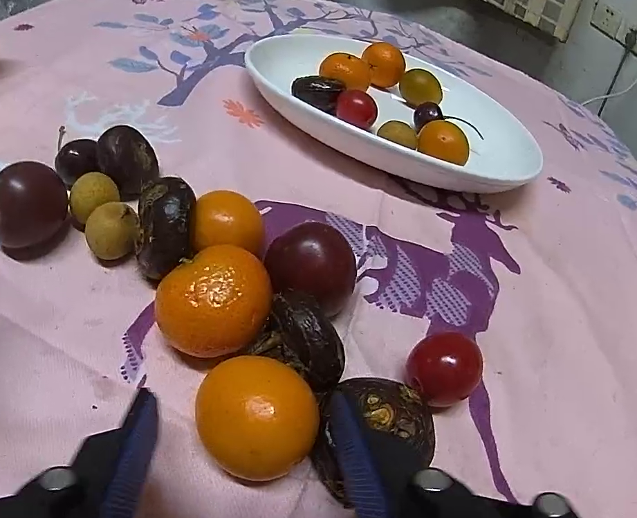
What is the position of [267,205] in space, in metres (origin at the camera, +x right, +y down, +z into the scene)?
(-0.026, -0.028, 0.218)

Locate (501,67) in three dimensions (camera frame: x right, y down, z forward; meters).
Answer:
(0.319, -0.323, 0.625)

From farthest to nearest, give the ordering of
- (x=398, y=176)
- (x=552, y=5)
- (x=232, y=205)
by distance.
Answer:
(x=552, y=5)
(x=398, y=176)
(x=232, y=205)

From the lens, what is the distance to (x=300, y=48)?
376 mm

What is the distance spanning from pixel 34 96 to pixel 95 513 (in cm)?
32.1

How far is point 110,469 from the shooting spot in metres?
0.07

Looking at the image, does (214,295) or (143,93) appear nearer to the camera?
(214,295)

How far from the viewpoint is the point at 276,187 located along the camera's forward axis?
9.22 inches

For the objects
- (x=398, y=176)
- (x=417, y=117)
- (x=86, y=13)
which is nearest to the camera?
(x=398, y=176)

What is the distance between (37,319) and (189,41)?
356 millimetres

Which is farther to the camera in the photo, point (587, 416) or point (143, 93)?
point (143, 93)

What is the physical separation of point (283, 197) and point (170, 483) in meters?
0.16

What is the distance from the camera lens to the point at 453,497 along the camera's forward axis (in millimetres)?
67

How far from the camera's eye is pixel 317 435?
0.13m

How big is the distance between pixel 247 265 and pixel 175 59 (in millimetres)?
297

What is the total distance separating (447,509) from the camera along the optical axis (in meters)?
0.06

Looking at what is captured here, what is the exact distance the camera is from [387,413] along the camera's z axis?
5.14 inches

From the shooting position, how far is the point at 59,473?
63 mm

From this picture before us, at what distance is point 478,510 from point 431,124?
25.4 cm

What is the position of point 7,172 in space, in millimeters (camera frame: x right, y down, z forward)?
(-135, -42, 150)

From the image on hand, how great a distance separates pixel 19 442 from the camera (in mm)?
106

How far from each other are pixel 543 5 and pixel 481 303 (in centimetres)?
96.3

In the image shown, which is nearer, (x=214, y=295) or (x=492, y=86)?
(x=214, y=295)
